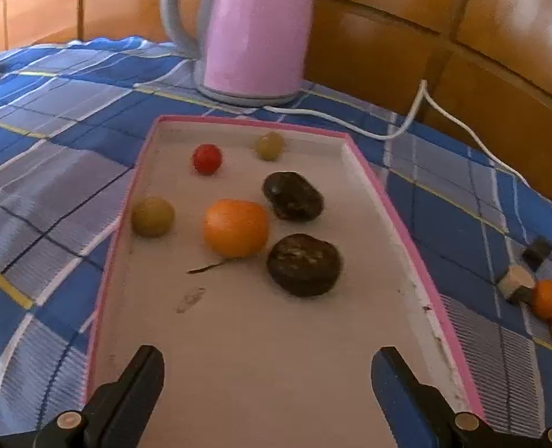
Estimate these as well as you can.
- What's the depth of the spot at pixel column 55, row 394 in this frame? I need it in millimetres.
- ~139 mm
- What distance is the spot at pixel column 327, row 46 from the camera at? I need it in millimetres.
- ~526 mm
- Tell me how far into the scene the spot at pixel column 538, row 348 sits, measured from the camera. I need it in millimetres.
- ~225 mm
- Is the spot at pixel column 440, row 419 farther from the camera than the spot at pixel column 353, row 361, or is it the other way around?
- the spot at pixel column 353, row 361
